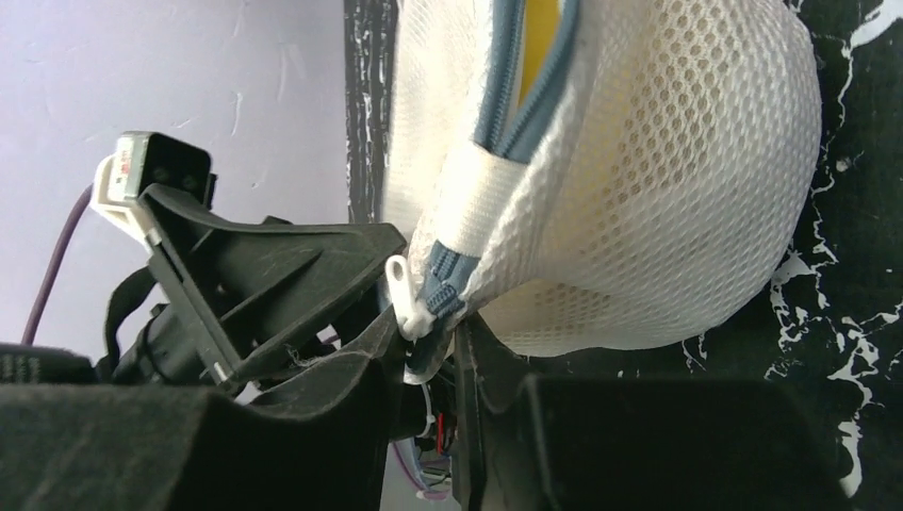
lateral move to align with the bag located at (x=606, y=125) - Right: 5 centimetres
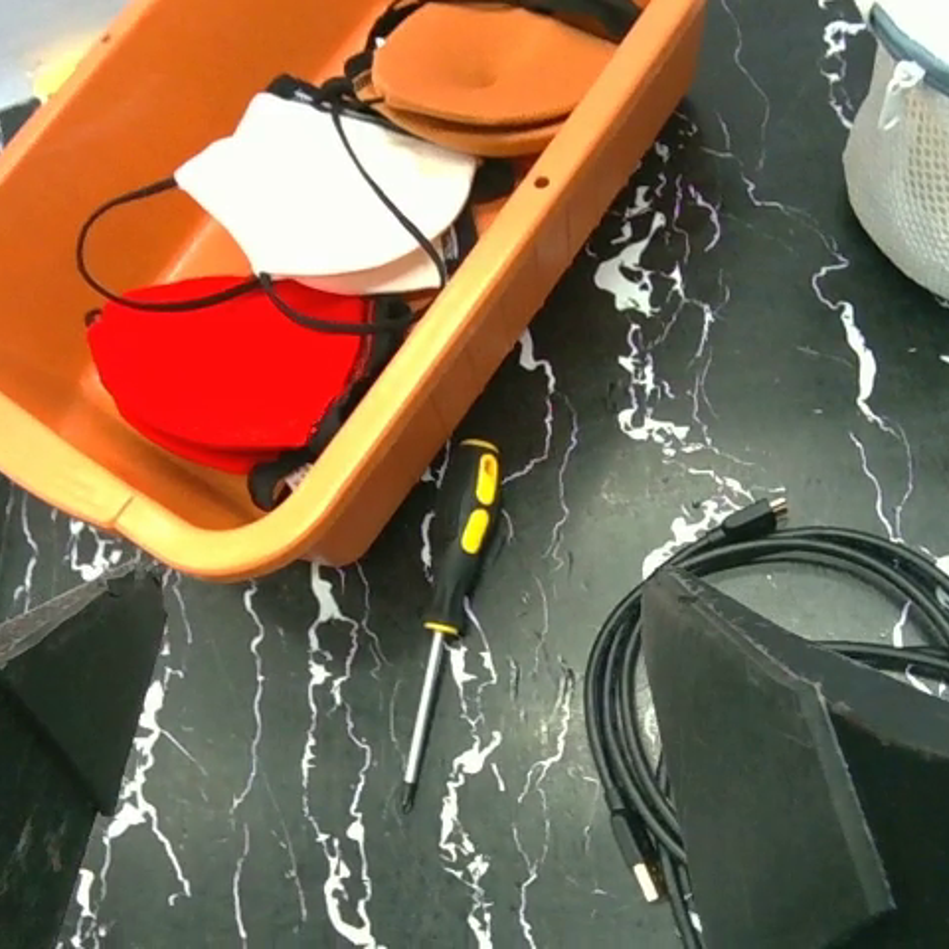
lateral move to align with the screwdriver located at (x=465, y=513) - Right: 2 centimetres
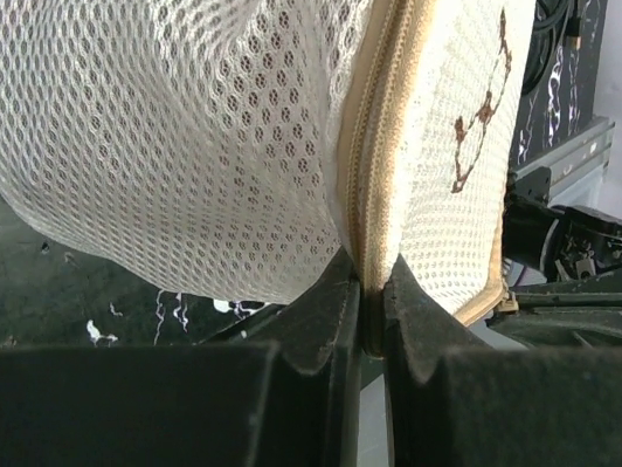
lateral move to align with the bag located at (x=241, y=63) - Left: 3 centimetres
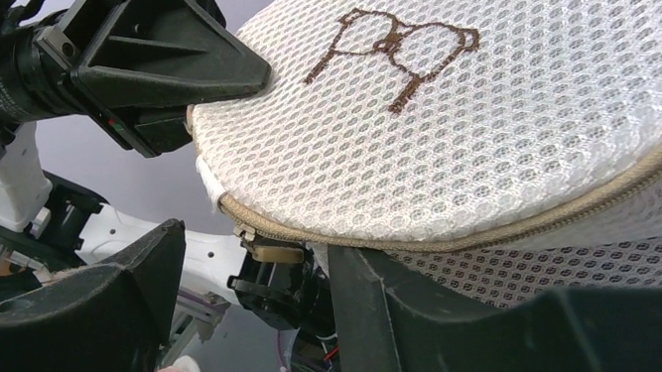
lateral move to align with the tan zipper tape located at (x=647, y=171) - Right: 9 centimetres
